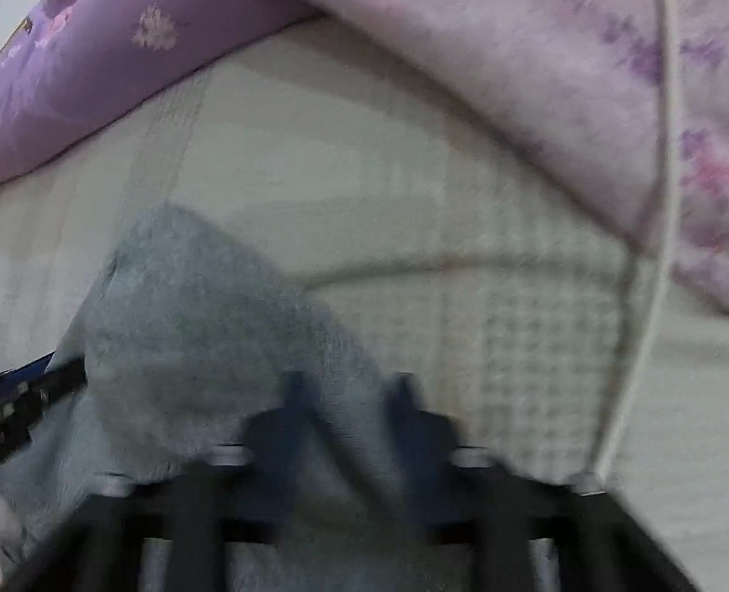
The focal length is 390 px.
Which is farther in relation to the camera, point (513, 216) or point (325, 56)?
point (325, 56)

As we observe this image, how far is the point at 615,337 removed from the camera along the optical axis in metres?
0.112

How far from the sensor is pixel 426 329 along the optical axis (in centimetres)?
13.6

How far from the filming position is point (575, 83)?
0.370 feet

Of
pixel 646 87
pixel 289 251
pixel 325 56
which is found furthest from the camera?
pixel 325 56

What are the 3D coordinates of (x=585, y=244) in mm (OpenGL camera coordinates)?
(79, 18, -123)

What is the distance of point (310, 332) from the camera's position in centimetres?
13.7

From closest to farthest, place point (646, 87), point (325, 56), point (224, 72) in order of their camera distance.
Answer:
point (646, 87) < point (325, 56) < point (224, 72)

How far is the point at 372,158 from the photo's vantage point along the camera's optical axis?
0.161 meters

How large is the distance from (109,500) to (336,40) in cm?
23.4

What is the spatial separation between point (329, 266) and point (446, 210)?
0.051m

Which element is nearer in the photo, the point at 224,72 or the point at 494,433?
the point at 494,433

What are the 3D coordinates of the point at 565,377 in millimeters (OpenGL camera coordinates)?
(67, -27, -116)

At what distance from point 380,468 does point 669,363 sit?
105 millimetres

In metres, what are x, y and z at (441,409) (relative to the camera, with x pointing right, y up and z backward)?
(0.026, -0.038, -0.127)

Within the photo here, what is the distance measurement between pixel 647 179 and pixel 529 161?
48 mm

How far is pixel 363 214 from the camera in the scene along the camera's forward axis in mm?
156

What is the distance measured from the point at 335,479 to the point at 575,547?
0.275 ft

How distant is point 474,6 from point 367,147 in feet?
0.260

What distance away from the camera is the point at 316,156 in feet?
0.565

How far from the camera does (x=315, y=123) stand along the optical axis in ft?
0.584

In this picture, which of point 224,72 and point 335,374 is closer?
point 335,374

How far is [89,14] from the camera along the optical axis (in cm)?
20.5
